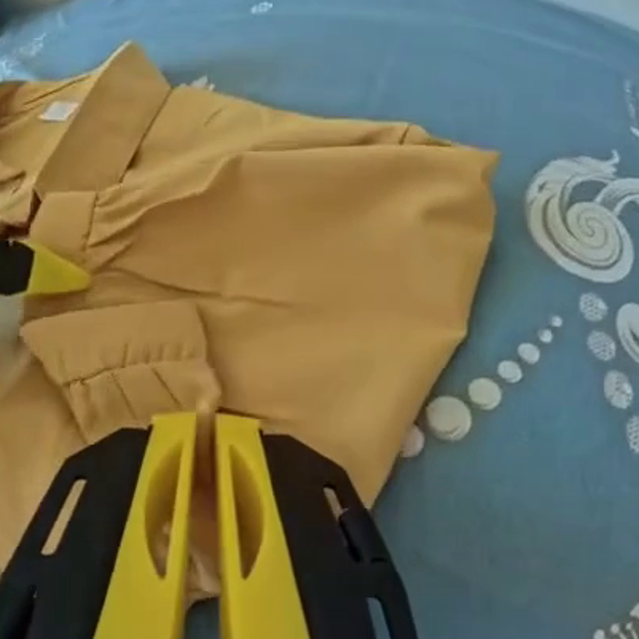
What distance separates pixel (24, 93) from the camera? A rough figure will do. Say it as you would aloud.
forty-four centimetres
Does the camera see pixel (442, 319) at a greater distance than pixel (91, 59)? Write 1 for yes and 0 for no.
0
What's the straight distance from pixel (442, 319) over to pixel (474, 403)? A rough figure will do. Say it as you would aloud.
four centimetres
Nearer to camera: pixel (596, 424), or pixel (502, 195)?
pixel (596, 424)
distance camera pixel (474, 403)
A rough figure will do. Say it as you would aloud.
twenty-two centimetres
